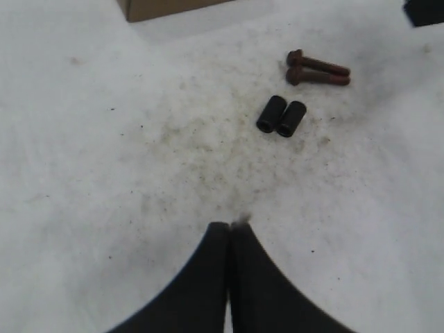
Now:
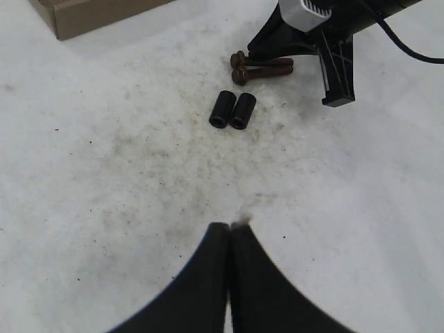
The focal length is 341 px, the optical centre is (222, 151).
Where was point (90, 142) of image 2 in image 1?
[141, 126]
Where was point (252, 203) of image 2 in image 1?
[286, 212]
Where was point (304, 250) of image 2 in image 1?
[331, 269]
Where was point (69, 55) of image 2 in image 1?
[133, 38]
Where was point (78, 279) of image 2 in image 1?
[110, 257]
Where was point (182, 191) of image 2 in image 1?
[219, 189]
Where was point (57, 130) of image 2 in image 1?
[113, 109]
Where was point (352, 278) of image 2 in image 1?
[374, 306]
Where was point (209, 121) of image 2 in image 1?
[257, 123]
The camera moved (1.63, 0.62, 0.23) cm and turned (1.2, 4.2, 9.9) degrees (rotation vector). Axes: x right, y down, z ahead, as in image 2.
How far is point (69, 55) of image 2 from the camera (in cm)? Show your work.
Match in image 1: (133, 38)
Lens distortion: small
Corrected for the turn = (133, 38) rotated by (-1.2, -4.2, -9.9) degrees = (88, 63)
Parallax in x = 88 - 69 = 19 px
Pixels from centre = 88 - 222 = -134 px
Depth = (focal length * move right - pixels from centre * move ahead) / parallax = (341 * 1.63 - (-134) * 0.23) / 19 = (555.83 - (-30.82)) / 19 = 586.65 / 19 = 30.9 cm
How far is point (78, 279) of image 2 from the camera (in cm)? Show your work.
Match in image 1: (110, 257)
Lens distortion: small
Corrected for the turn = (110, 257) rotated by (-1.2, -4.2, -9.9) degrees = (102, 288)
Parallax in x = 102 - 78 = 24 px
Pixels from centre = 102 - 222 = -120 px
Depth = (focal length * move right - pixels from centre * move ahead) / parallax = (341 * 1.63 - (-120) * 0.23) / 24 = (555.83 - (-27.6)) / 24 = 583.43 / 24 = 24.3 cm
